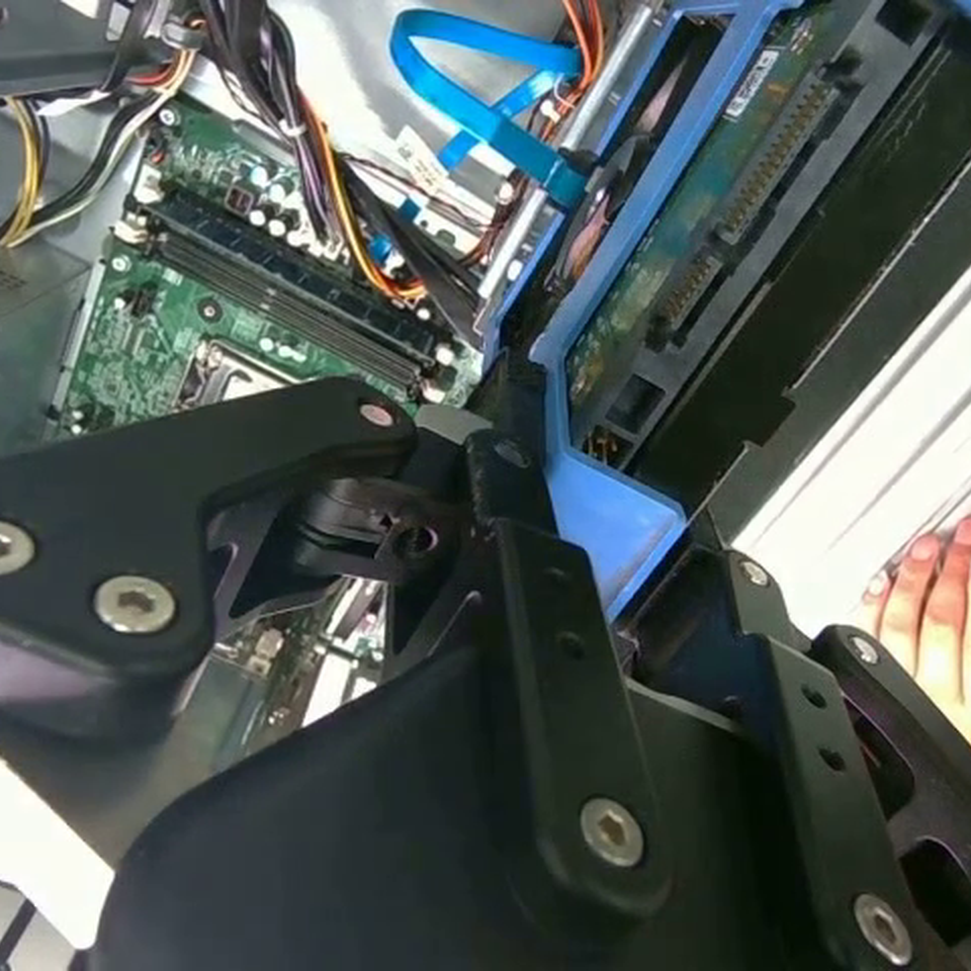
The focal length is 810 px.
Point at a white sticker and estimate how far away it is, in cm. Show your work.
Location: (425, 170)
Edge pixels: (400, 134), (440, 190)
Span in pixels = √((440 - 400)² + (190 - 134)²) = 69 px
Actual span ≈ 2.6 cm
Distance from the camera = focal length × actual span / span in pixels = 810 × 2.6 / 69 = 30.5 cm
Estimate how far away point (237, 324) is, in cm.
38.3
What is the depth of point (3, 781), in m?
0.063
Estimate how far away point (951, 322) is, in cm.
39.3
